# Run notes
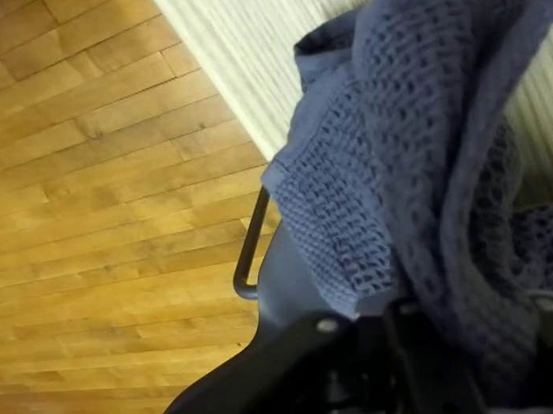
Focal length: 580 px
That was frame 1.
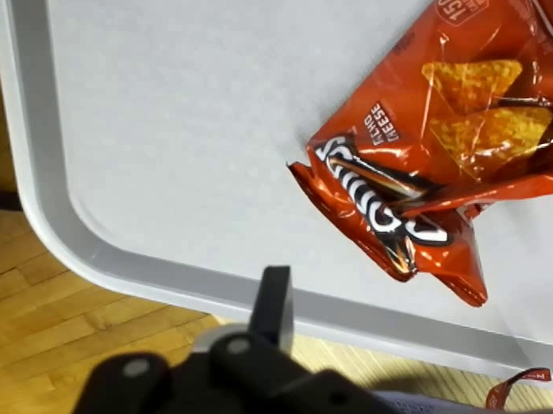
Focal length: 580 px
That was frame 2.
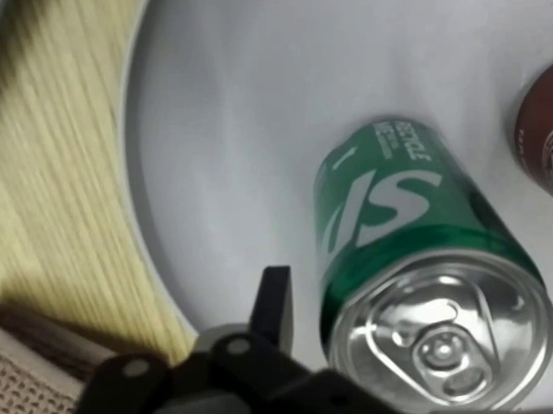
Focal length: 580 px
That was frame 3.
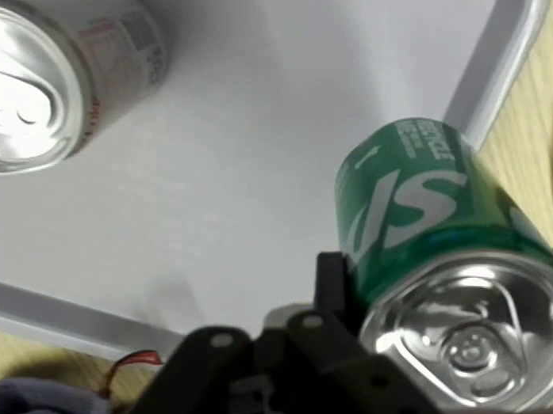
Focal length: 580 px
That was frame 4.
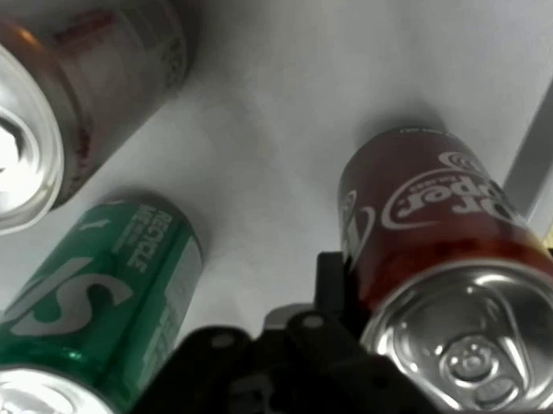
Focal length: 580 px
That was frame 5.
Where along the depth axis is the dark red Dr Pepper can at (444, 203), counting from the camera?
5.9 inches

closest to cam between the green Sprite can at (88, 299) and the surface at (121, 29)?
the surface at (121, 29)

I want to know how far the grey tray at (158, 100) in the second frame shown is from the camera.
11.9 inches

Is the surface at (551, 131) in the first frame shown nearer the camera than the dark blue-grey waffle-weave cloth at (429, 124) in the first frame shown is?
nope

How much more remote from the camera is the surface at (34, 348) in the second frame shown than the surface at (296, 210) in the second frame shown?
49.6 inches

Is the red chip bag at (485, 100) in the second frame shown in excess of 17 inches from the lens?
nope

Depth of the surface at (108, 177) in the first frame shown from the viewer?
56.5 inches

